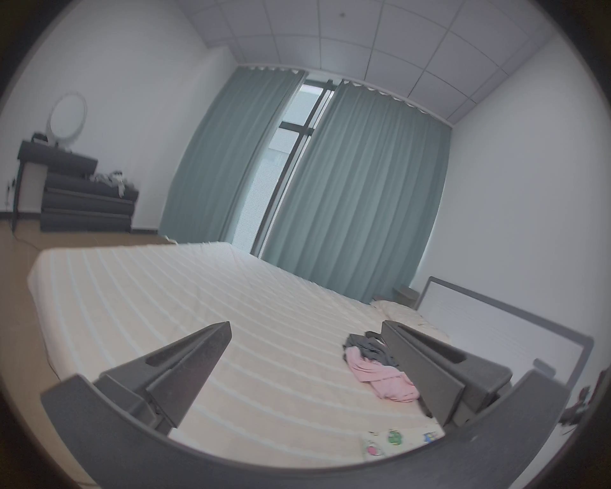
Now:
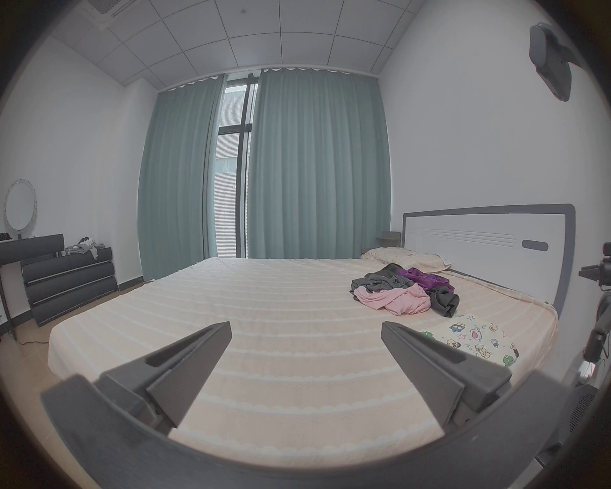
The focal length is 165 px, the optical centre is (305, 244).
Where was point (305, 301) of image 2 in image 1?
[292, 339]
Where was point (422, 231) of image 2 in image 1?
[442, 303]
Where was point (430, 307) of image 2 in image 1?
[416, 399]
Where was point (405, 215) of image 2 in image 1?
[431, 278]
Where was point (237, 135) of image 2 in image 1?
[296, 134]
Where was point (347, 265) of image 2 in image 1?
[353, 308]
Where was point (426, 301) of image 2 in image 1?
[414, 393]
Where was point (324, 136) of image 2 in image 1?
[380, 167]
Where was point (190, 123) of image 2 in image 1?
[256, 107]
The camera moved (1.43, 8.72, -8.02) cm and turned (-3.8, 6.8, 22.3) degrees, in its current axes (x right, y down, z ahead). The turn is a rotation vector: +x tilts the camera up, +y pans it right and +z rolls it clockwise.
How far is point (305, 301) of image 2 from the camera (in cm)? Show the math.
In image 1: (292, 339)
Lens distortion: too large to triangulate
Estimated depth ≈ 66.8 cm
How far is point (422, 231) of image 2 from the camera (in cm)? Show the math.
In image 1: (442, 303)
Lens distortion: too large to triangulate
Estimated depth ≈ 127.6 cm
